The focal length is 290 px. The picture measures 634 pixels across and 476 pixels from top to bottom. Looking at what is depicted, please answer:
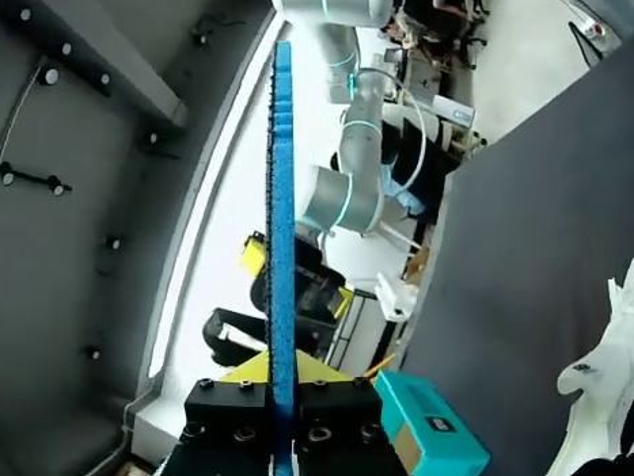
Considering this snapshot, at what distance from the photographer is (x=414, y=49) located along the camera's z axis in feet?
8.980

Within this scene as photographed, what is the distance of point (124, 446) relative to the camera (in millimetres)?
2474

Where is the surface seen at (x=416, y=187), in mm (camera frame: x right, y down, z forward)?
(673, -336, 1838)

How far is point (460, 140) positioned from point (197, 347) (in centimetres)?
374.6

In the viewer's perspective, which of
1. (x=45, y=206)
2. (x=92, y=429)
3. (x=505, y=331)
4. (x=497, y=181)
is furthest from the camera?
(x=92, y=429)

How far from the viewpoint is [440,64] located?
2772mm

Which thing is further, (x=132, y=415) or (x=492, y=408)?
(x=132, y=415)

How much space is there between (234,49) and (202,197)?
204.8cm

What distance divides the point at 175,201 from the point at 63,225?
1.321m

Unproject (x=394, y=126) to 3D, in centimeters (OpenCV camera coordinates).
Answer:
(47.9, -66.7, 160.2)

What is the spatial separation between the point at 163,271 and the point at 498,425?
10.258 feet

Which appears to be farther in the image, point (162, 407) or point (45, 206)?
point (162, 407)

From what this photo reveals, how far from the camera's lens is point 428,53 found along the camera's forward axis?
2.658 m

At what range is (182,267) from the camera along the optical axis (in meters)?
2.883

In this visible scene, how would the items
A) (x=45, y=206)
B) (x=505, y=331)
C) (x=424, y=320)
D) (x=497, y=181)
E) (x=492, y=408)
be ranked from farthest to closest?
(x=45, y=206) > (x=424, y=320) > (x=497, y=181) > (x=505, y=331) > (x=492, y=408)

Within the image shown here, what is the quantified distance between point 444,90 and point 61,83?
3972 millimetres

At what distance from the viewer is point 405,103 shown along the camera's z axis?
2710 millimetres

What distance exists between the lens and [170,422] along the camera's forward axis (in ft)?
8.659

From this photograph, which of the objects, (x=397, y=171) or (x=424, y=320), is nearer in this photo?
(x=424, y=320)

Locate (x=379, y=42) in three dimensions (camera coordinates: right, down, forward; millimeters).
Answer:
(950, -2707, 3266)

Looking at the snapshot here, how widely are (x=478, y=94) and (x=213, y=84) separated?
304.9cm

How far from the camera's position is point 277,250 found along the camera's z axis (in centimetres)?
8.0

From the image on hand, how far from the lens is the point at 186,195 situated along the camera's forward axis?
111.68 inches
